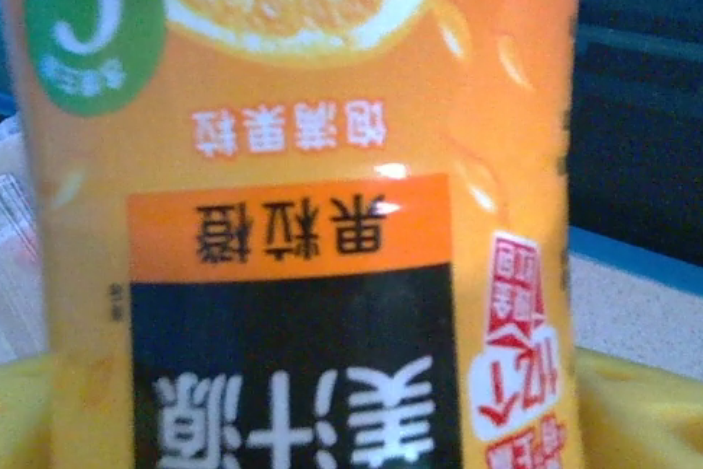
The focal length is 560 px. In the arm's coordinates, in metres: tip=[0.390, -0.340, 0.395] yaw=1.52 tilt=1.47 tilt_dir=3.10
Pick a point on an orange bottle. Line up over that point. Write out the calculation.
Orange bottle: pixel (290, 107)
Going straight down, the gripper lands at: (326, 371)
Error right in the picture ≈ -0.003 m
Error up in the picture ≈ -0.009 m (measured parallel to the ground, though from here the point appears above the landing spot)
Picture right, in the arm's axes = (cos(yaw), sin(yaw)) = (cos(1.52), sin(1.52)) = (0.051, 0.999)
Picture up, in the arm's axes = (-sin(yaw), cos(yaw)) = (-0.999, 0.051)
Move = error right × picture right + error up × picture up = -0.003 × (0.051, 0.999) + (-0.009) × (-0.999, 0.051) = (0.009, -0.003) m
Goal = tip + move = (0.390, -0.340) + (0.009, -0.003) = (0.399, -0.343) m
Length of the move = √(0.009² + (-0.003)²) = 0.009 m
Lined up to begin with (within 0.02 m)? 0.009 < 0.02, so yes
